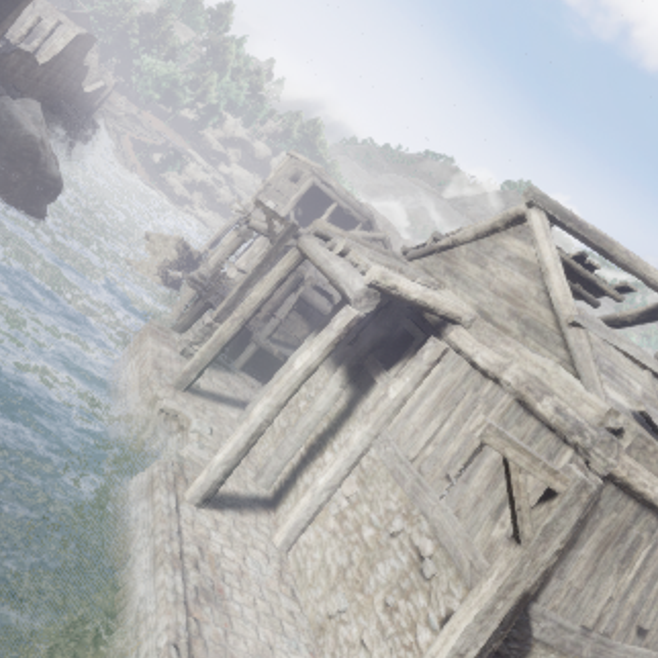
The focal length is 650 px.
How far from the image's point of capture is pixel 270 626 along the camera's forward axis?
11.4 meters

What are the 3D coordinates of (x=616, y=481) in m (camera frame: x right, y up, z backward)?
(4.26, -2.24, -9.44)

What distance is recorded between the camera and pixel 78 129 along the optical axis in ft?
203

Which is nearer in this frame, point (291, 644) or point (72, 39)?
point (291, 644)

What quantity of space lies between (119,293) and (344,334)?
1661 cm

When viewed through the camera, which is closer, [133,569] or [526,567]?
[526,567]

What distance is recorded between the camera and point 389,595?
36.2 ft

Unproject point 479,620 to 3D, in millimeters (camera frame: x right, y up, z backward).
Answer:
(1533, -2819, -6733)

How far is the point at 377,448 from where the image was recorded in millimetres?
13220

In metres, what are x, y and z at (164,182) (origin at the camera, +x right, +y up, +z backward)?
(-18.06, 17.05, -77.49)

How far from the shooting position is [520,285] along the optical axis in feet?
40.4

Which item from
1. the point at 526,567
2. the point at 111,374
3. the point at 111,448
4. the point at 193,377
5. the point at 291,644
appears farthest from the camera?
the point at 111,374

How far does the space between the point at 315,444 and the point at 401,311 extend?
11.2 ft

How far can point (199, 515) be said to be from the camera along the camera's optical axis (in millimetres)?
12879

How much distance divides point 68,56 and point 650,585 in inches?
2181

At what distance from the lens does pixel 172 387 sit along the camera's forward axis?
1722cm

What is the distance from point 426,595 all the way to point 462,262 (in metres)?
6.95

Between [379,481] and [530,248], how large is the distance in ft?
17.4

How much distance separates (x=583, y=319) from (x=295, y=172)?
44.4 metres

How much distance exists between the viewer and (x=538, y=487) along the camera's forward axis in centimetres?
959

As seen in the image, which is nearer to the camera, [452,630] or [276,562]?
[452,630]

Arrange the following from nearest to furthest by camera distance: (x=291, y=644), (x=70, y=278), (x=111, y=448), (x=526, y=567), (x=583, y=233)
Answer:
(x=526, y=567) < (x=291, y=644) < (x=583, y=233) < (x=111, y=448) < (x=70, y=278)

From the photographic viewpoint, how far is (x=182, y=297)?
99.8 feet
